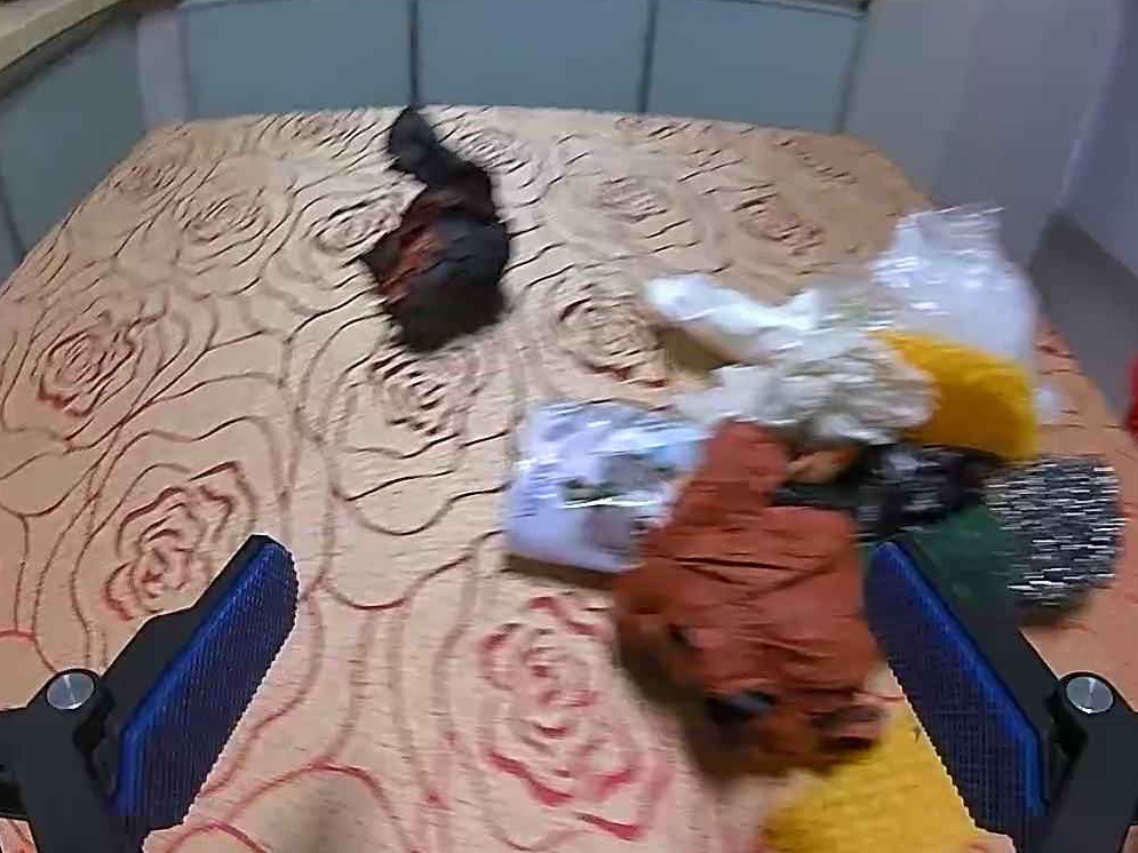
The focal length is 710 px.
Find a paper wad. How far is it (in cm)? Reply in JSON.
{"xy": [594, 484], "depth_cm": 21.5}
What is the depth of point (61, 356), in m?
0.284
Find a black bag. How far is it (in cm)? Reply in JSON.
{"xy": [445, 255], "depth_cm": 28.6}
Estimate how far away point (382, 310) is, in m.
0.331
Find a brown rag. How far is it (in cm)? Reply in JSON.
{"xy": [748, 598], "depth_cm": 16.6}
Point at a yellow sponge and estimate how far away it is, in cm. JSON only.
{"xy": [874, 827], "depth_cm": 14.4}
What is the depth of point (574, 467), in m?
0.218
